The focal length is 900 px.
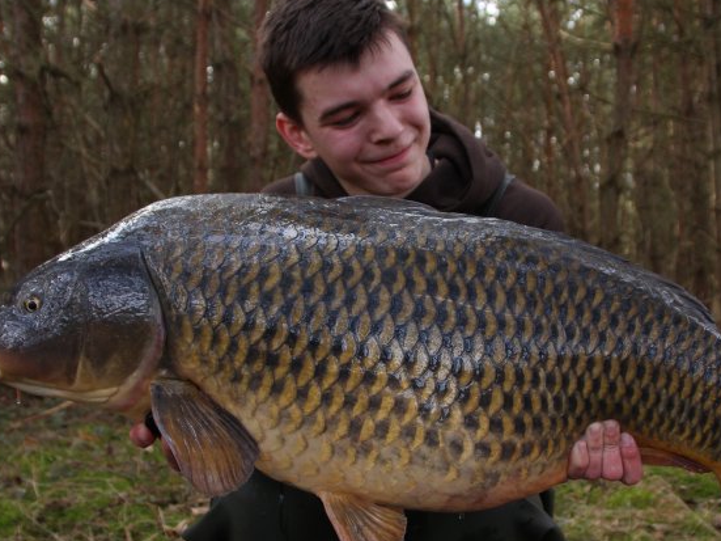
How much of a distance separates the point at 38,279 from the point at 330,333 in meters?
0.50

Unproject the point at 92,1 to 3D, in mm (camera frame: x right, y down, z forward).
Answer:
(-2210, -2215, 7570)

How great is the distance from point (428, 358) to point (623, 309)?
0.36 m

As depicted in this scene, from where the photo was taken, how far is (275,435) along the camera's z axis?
1.45 m

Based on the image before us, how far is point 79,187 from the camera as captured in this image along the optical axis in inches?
324

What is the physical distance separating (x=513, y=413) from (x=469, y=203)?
765mm

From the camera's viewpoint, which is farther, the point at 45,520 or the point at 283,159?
the point at 283,159

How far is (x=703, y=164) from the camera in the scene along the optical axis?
6240 millimetres

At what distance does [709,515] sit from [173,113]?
5891 mm

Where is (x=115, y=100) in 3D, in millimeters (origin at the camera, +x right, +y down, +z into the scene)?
(-1234, -859, 4616)

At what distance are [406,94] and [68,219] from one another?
5.14 meters

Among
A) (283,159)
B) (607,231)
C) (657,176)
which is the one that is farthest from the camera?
(657,176)

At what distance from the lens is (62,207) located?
25.3ft

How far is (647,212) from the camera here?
287 inches

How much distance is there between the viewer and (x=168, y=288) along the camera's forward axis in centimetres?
149

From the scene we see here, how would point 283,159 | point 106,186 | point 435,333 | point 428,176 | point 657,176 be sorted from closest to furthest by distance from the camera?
point 435,333
point 428,176
point 106,186
point 283,159
point 657,176

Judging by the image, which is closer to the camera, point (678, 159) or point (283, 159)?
point (283, 159)

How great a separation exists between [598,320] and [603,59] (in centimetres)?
926

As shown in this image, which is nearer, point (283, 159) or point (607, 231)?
point (607, 231)

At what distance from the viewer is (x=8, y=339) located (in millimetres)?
1484

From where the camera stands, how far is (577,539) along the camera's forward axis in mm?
2818

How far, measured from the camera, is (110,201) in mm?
4841

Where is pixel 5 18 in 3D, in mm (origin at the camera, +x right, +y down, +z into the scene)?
(-3392, -2407, 8821)
